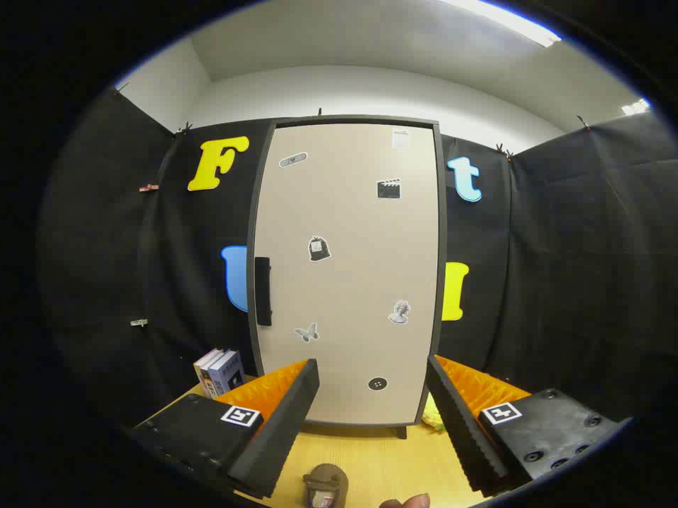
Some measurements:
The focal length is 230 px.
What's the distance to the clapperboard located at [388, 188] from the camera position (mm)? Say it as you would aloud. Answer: Three hundred ninety millimetres
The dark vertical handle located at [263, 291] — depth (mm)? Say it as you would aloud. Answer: Three hundred ninety-five millimetres
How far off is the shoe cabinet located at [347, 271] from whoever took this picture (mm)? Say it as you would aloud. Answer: Three hundred ninety-three millimetres
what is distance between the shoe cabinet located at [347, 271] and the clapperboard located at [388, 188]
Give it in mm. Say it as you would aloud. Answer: One hundred eighty-three millimetres
